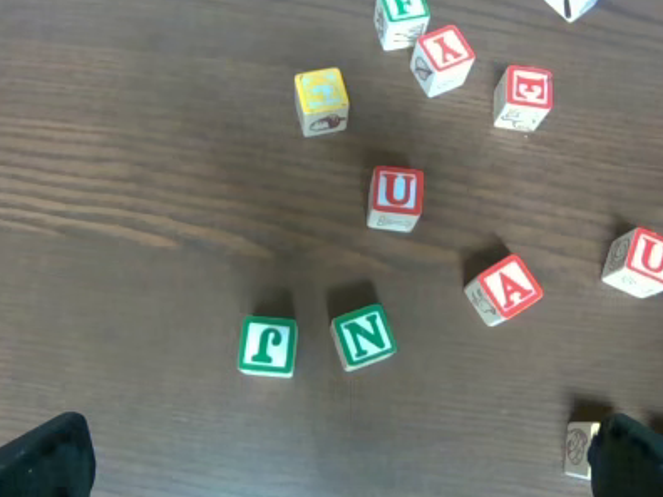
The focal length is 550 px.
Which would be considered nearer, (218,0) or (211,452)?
(211,452)

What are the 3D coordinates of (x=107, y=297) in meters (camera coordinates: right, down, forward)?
(-0.138, 0.030, 0.337)

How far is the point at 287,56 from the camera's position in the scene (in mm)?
394

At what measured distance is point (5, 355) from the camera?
12.75 inches

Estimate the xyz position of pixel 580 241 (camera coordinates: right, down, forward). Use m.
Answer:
(0.165, -0.004, 0.358)

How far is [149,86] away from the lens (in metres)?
0.383

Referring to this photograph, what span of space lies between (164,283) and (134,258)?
26mm

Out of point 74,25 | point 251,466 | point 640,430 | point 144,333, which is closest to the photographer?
point 640,430

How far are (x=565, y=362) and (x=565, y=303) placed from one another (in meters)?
0.037

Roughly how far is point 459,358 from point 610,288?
0.112 metres

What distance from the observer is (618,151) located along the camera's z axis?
0.380 meters

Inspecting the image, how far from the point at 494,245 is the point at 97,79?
29.7cm

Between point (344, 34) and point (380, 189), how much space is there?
0.143 meters

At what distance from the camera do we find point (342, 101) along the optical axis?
1.146 feet

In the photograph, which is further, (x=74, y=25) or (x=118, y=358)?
(x=74, y=25)

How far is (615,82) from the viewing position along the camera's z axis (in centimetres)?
39.7

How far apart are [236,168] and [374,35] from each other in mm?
145

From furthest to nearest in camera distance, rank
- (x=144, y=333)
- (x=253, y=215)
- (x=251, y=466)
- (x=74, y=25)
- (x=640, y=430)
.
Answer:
1. (x=74, y=25)
2. (x=253, y=215)
3. (x=144, y=333)
4. (x=251, y=466)
5. (x=640, y=430)

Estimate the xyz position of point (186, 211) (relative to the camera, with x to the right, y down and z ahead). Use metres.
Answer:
(-0.094, -0.024, 0.356)

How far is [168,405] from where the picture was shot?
0.319 meters

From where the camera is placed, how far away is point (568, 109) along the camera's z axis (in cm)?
38.9

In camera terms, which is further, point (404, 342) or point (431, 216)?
point (431, 216)

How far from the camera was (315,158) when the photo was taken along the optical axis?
1.214ft
